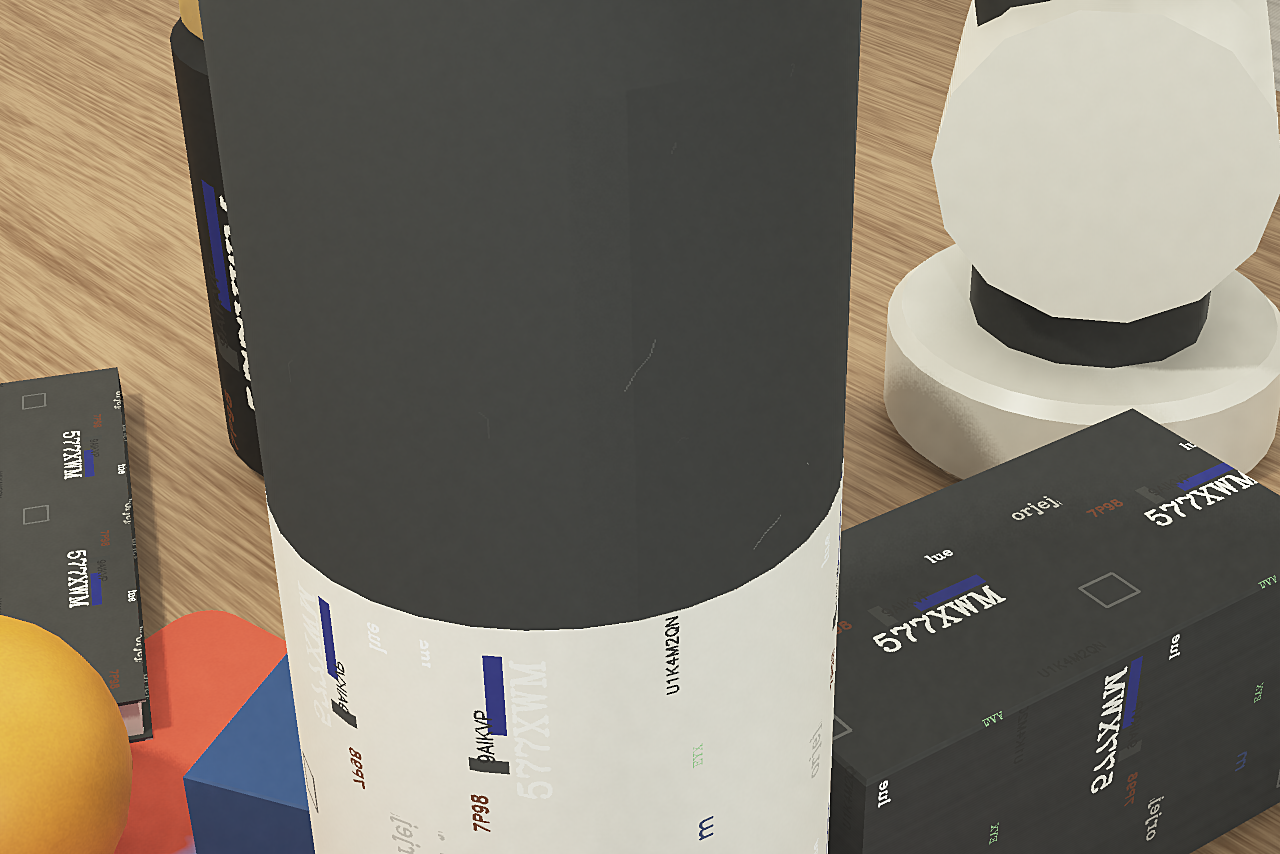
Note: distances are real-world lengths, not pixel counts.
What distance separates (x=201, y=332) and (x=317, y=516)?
0.400 metres

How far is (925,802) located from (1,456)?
12.15 inches

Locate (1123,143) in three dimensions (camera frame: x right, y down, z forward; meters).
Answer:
(0.122, -0.072, 0.523)

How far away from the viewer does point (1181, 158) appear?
522mm

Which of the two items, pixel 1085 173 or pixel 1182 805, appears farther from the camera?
pixel 1085 173

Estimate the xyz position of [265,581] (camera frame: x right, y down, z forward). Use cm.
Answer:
(-10.0, 4.1, 55.6)

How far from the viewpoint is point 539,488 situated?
0.268m

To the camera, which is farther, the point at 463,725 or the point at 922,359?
the point at 922,359

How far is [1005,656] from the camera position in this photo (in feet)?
1.337

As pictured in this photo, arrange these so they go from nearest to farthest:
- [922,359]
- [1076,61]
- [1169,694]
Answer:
1. [1169,694]
2. [1076,61]
3. [922,359]

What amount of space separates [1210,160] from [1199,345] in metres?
0.078

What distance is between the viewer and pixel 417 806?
30.4 cm

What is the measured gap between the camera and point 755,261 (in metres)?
0.262

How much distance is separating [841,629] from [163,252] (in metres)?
0.381

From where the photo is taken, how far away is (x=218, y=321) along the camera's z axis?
1.881ft

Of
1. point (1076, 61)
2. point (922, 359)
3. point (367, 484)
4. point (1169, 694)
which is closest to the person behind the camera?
point (367, 484)

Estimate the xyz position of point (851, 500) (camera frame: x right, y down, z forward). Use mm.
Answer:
(60, 21, 583)

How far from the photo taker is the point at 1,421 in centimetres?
59.9

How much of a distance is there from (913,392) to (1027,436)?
40 millimetres

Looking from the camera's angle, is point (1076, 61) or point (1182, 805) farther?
point (1076, 61)

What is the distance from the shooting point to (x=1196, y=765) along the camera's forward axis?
44.3 centimetres

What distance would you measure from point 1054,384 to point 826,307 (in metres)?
0.300

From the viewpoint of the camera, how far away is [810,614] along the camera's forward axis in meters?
0.306
